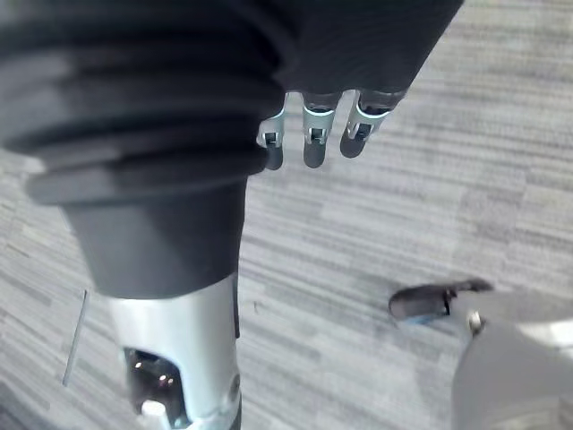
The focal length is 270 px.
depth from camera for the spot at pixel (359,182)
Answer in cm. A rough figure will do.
I'd estimate 60 cm.
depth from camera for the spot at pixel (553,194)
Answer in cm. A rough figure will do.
I'd estimate 48 cm.
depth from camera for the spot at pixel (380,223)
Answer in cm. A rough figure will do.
I'd estimate 57 cm.
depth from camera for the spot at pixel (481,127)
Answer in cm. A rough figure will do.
I'd estimate 53 cm.
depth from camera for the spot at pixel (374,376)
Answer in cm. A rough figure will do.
I'd estimate 54 cm.
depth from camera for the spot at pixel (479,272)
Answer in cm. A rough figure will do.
I'd estimate 50 cm.
